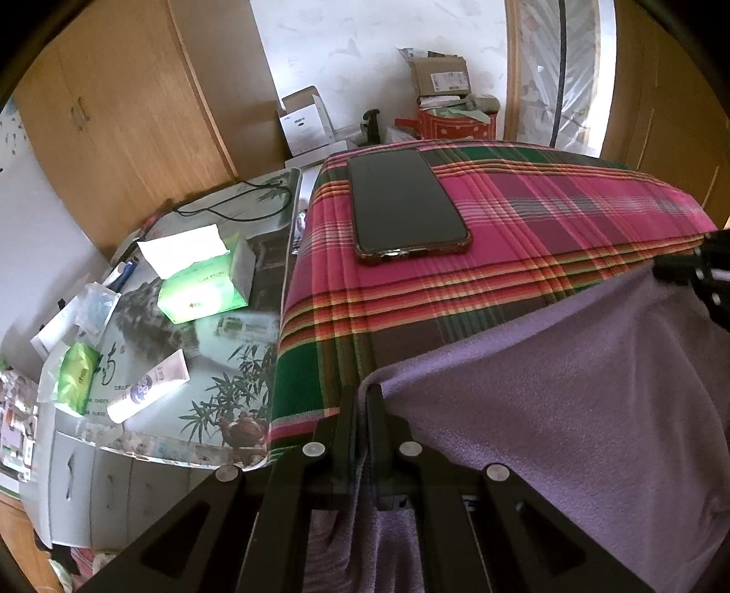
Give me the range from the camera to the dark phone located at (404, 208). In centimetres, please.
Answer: 19.4 cm
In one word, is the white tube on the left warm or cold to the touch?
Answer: Unknown
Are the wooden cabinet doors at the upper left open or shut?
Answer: The wooden cabinet doors are shut.
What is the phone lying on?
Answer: The phone is lying on a plaid cloth.
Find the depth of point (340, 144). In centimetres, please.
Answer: 90.9 cm
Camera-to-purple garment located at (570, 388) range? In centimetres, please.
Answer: 10.6 cm
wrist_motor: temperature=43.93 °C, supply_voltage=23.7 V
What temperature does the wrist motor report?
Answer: 43.93 °C
